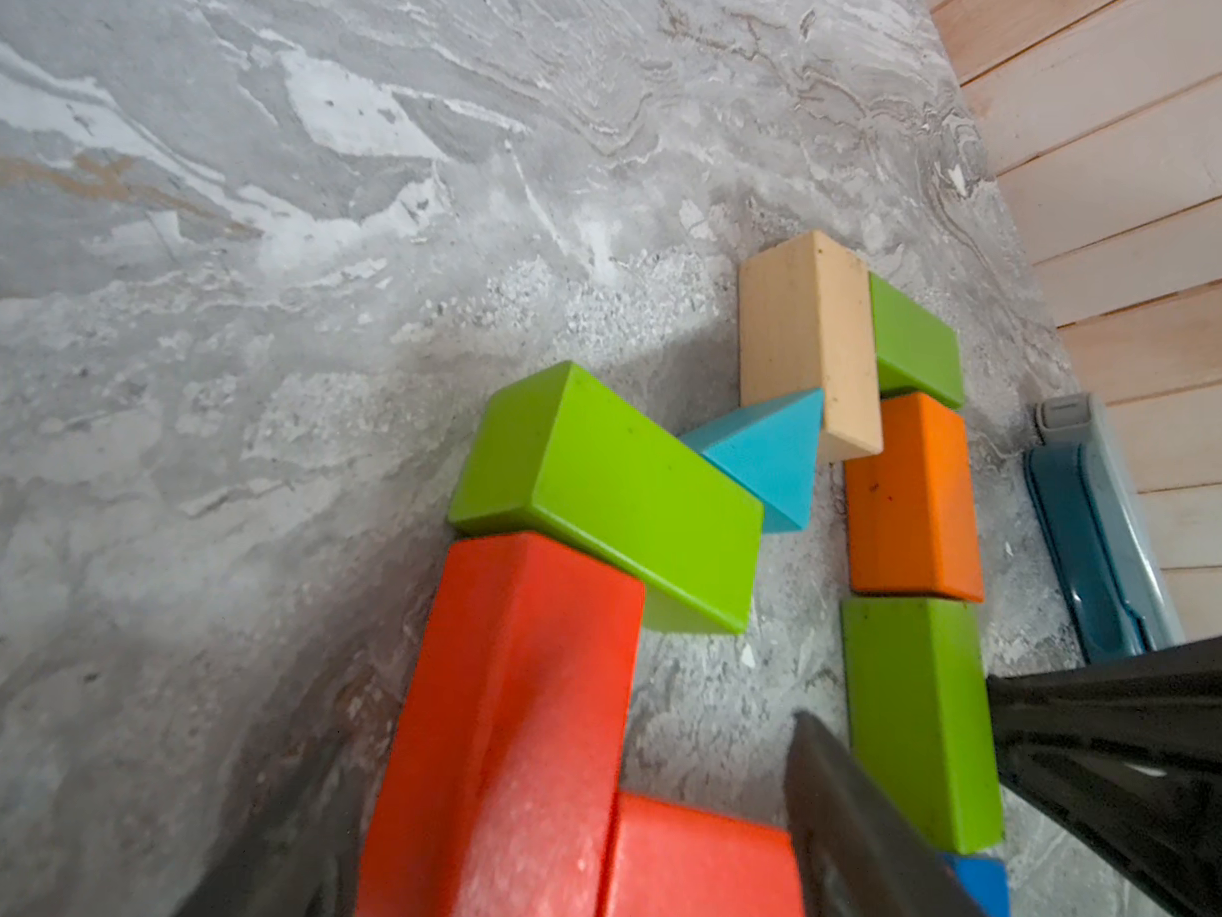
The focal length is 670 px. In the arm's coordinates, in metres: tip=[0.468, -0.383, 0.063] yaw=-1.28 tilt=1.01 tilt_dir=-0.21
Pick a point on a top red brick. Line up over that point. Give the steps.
Top red brick: pixel (513, 740)
Going straight down, the gripper lands at: (539, 739)
Gap right in the picture ≈ -0.004 m
Gap up in the picture ≈ 0.000 m
Picture right, in the arm's axes = (cos(yaw), sin(yaw)) = (cos(-1.28), sin(-1.28)) = (0.287, -0.958)
Picture up, in the arm's axes = (-sin(yaw), cos(yaw)) = (0.958, 0.287)
Move = gap right · picture right + gap up · picture up = -0.004 · (0.287, -0.958) + 0.000 · (0.958, 0.287) = (-0.001, 0.004) m
Goal = tip + move = (0.468, -0.383) + (-0.001, 0.004) = (0.467, -0.379) m
Distance to move = √((-0.001)² + 0.004²) = 0.004 m
Lined up before the move (within 0.02 m)? 0.004 < 0.02, so yes
